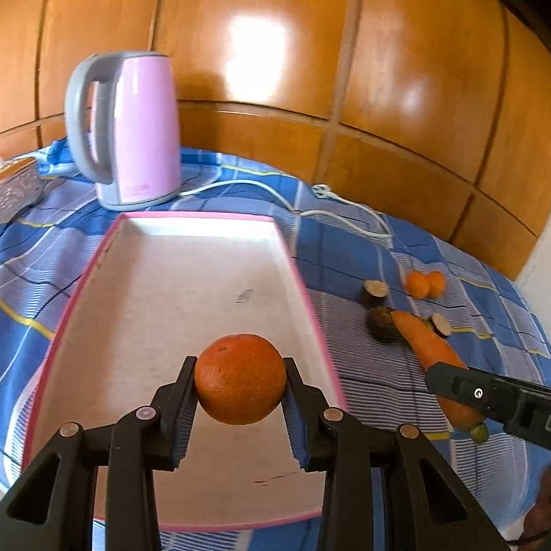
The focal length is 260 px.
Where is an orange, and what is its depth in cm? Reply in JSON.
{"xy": [239, 374], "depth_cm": 9.2}
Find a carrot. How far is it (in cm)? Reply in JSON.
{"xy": [429, 343], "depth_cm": 20.3}
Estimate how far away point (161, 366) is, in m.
0.177
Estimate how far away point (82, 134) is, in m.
0.222
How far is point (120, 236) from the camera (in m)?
0.273
